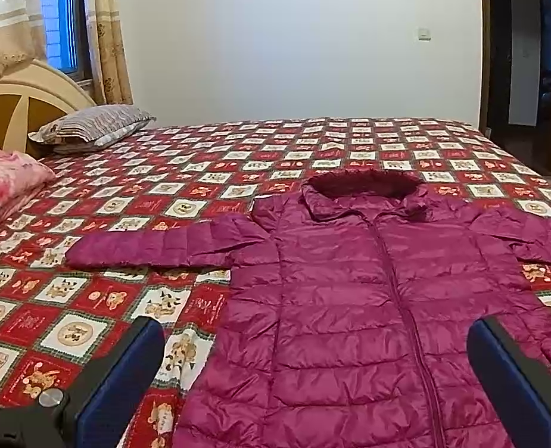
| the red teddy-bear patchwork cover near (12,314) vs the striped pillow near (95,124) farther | The striped pillow |
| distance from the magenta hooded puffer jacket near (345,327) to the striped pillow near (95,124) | 146cm |
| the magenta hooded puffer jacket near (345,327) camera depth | 33cm |
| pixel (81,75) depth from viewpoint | 189cm |
